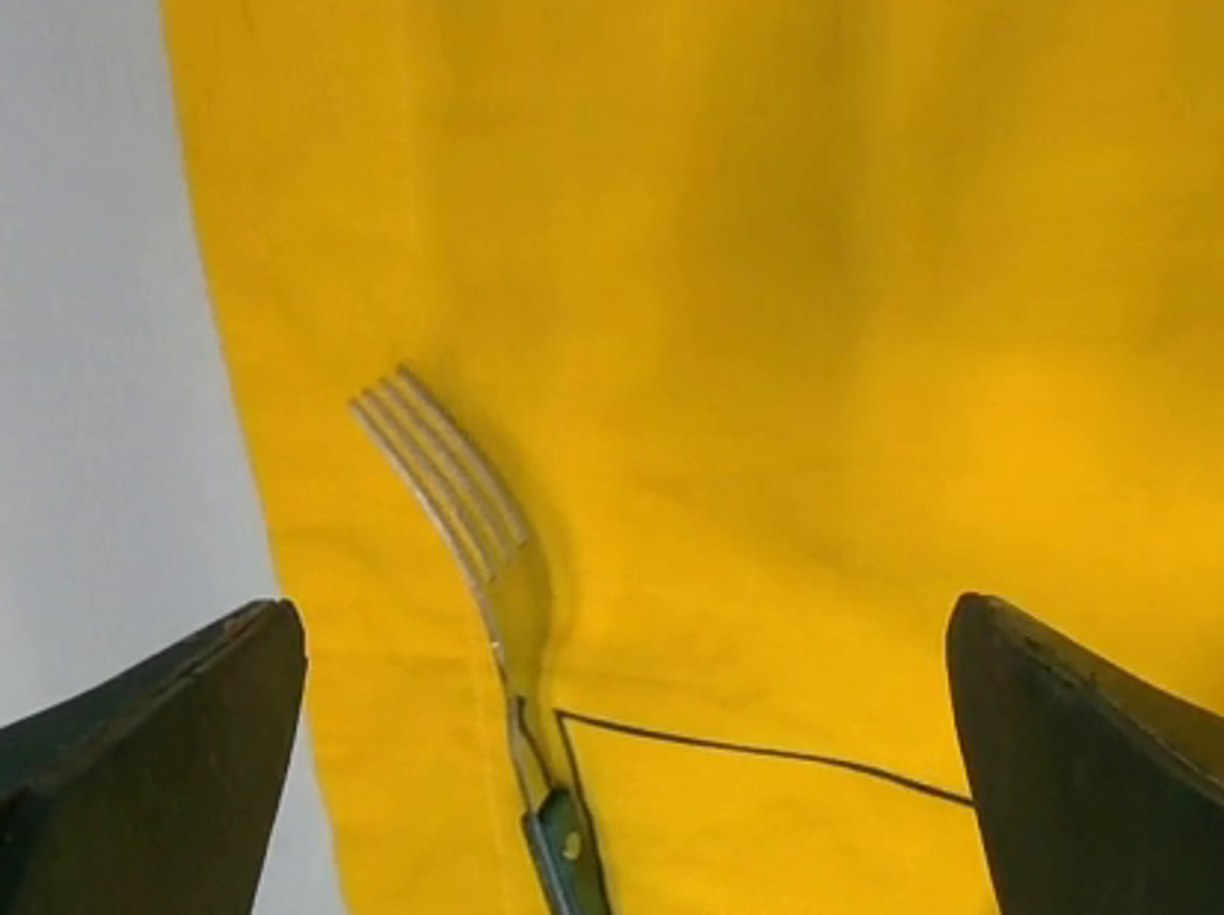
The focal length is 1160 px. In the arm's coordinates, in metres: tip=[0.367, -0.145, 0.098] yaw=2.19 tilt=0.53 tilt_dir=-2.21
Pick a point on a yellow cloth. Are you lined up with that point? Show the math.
Yellow cloth: at (896, 211)
Going straight down, the gripper lands at: (695, 441)
Error right in the image: about 0.034 m
Error up in the image: about 0.044 m
Image right, in the arm's axes = (cos(yaw), sin(yaw)) = (cos(2.19), sin(2.19)) = (-0.580, 0.814)
Image up, in the arm's axes = (-sin(yaw), cos(yaw)) = (-0.814, -0.580)
Move = error right * image right + error up * image up = 0.034 * (-0.580, 0.814) + 0.044 * (-0.814, -0.580) = (-0.056, 0.002) m
New position = tip + move = (0.367, -0.145) + (-0.056, 0.002) = (0.311, -0.143) m
Distance to move = sqrt((-0.056)^2 + 0.002^2) = 0.056 m
Lined up (within 0.02 m)? 0.056 >= 0.02, so no
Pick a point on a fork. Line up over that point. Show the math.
Fork: at (543, 803)
Going straight down, the gripper lands at: (695, 441)
Error right in the image: about -0.033 m
Error up in the image: about -0.086 m
Image right, in the arm's axes = (cos(yaw), sin(yaw)) = (cos(2.19), sin(2.19)) = (-0.580, 0.814)
Image up, in the arm's axes = (-sin(yaw), cos(yaw)) = (-0.814, -0.580)
Move = error right * image right + error up * image up = -0.033 * (-0.580, 0.814) + (-0.086) * (-0.814, -0.580) = (0.089, 0.023) m
New position = tip + move = (0.367, -0.145) + (0.089, 0.023) = (0.456, -0.122) m
Distance to move = sqrt(0.089^2 + 0.023^2) = 0.092 m
Lined up to begin with (within 0.02 m)? 0.092 >= 0.02, so no
